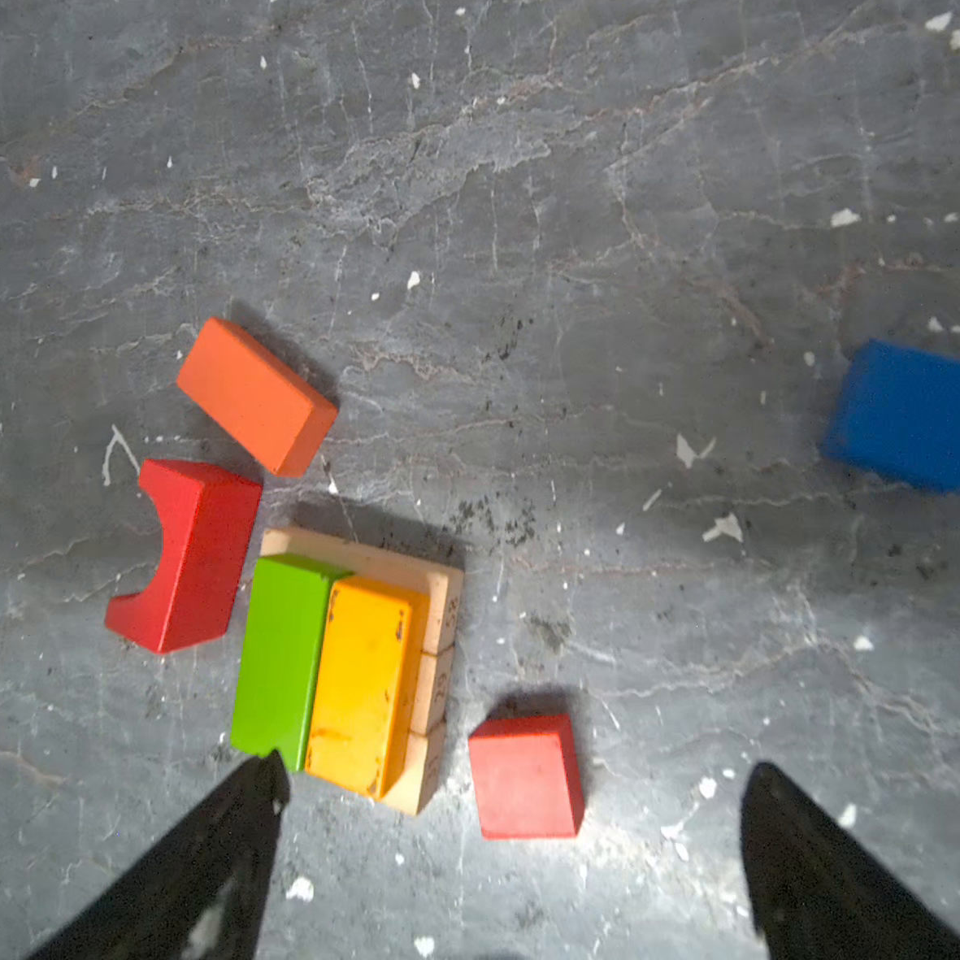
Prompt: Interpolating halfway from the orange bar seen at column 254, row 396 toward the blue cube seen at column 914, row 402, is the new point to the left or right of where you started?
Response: right

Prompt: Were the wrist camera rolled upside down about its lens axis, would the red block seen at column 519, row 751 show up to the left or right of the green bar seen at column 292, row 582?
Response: left

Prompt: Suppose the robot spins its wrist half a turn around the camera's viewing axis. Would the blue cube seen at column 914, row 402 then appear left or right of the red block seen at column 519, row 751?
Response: left

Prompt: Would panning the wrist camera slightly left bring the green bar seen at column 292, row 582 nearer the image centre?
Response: yes

